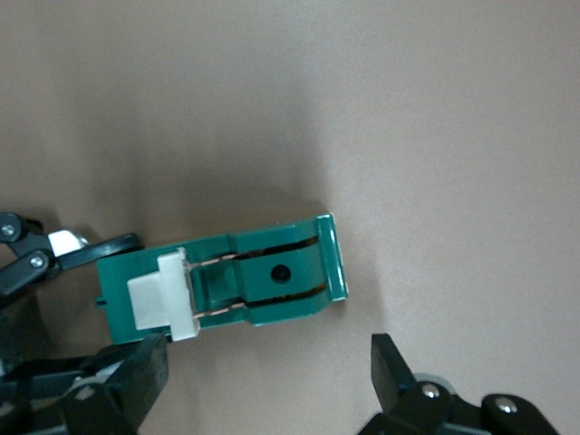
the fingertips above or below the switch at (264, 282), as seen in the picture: Below.
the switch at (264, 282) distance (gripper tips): 1.4 inches.
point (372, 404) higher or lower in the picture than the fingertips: Lower.
